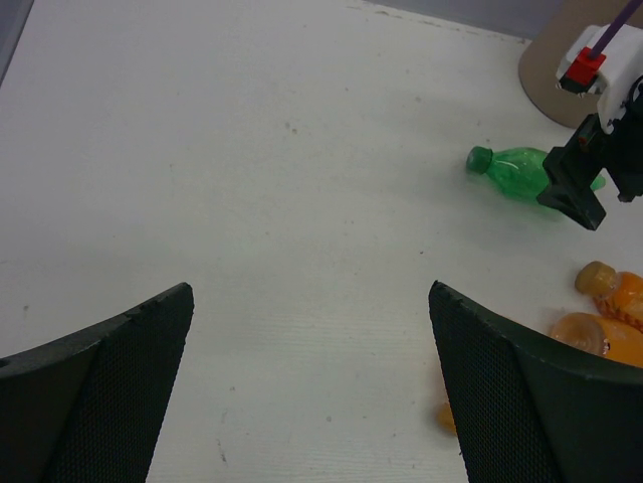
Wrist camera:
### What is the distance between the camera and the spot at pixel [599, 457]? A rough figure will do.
Looks like 0.06 metres.

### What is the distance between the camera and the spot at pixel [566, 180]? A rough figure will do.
Looks like 0.35 metres.

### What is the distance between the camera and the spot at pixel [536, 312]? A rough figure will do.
Looks like 0.45 metres.

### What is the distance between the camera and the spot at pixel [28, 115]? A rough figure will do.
Looks like 0.39 metres.

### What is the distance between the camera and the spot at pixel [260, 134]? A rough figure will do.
Looks like 0.45 metres.

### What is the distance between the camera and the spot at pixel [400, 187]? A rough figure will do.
Looks like 0.46 metres.

